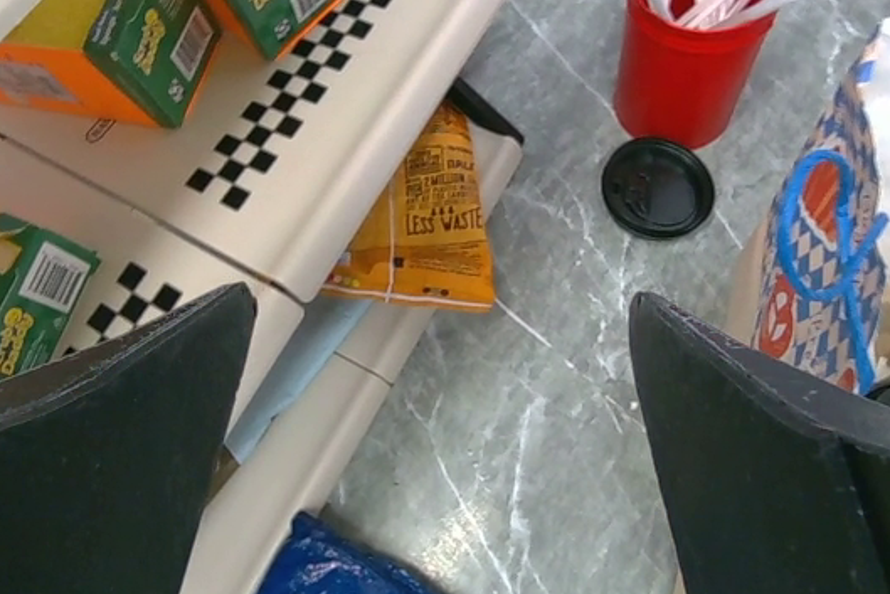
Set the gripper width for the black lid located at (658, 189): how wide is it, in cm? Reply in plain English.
For the black lid located at (658, 189), the width is 9.1 centimetres.
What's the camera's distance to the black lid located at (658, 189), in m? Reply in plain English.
The distance from the camera to the black lid located at (658, 189) is 0.548 metres.
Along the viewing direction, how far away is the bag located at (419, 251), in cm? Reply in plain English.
From the viewpoint of this photo, the bag located at (419, 251) is 50.5 centimetres away.
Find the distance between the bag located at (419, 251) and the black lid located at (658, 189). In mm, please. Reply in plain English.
The 3D distance between the bag located at (419, 251) and the black lid located at (658, 189) comes to 206 millimetres.
